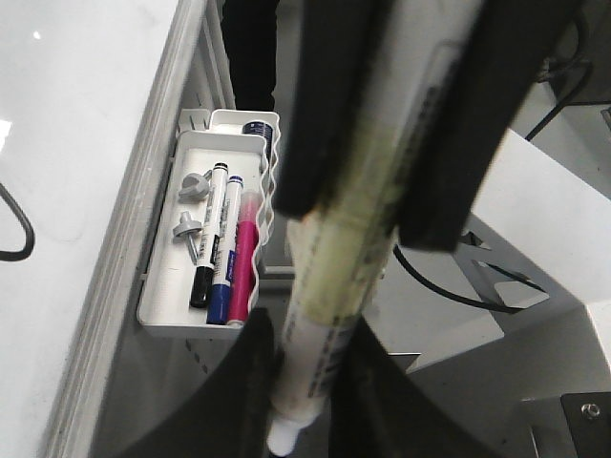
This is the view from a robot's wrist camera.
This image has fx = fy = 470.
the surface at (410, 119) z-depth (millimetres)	70
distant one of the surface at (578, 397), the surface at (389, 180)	surface at (578, 397)
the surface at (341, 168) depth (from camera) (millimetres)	75
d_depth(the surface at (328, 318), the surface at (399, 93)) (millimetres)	27
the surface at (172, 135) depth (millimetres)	270
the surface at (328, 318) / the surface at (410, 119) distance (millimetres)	45
